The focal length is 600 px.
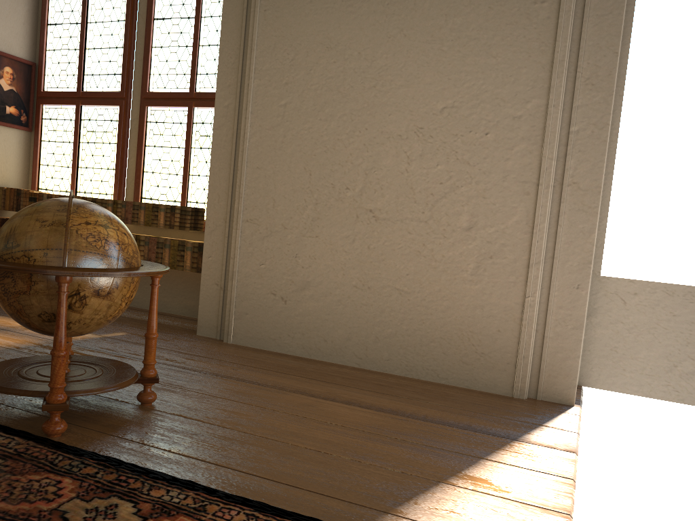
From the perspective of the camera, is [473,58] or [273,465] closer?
[273,465]

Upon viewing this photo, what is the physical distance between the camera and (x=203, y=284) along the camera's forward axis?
266 inches

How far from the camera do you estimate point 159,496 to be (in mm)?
2844

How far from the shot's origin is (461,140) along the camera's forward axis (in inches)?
217

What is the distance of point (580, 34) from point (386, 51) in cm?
174

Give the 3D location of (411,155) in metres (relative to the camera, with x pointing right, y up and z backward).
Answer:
(0.61, 1.11, -5.70)

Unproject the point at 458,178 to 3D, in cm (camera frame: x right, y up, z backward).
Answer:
(102, 86, -554)

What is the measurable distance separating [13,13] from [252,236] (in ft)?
17.4

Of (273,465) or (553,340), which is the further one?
(553,340)

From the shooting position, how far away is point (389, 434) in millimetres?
4095

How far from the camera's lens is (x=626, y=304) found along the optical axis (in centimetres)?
595

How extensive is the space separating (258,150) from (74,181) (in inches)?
144

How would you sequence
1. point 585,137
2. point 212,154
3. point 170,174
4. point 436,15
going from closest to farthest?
point 585,137 < point 436,15 < point 212,154 < point 170,174

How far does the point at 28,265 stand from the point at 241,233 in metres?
3.13

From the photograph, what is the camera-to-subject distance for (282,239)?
626 cm

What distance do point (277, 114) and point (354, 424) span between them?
3.45 metres

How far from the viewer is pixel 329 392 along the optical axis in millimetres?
4990

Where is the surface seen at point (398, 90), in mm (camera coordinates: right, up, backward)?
(488, 1734, -5732)

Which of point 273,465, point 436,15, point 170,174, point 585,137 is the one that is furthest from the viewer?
point 170,174

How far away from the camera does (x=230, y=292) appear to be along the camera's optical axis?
652 cm

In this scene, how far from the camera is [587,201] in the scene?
17.1 ft

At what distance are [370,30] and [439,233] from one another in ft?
6.82

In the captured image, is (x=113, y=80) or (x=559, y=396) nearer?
(x=559, y=396)
